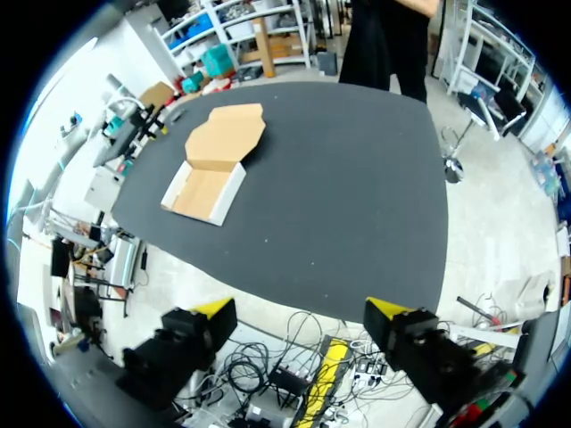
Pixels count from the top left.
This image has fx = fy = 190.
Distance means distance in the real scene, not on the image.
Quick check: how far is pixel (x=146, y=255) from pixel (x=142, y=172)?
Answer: Around 123.9 centimetres.
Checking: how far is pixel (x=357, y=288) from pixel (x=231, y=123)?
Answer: Best guess: 48.5 centimetres.
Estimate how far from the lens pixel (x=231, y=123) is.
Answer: 41.3 centimetres or so.
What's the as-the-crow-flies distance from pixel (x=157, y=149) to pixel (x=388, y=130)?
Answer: About 85.3 centimetres apart.
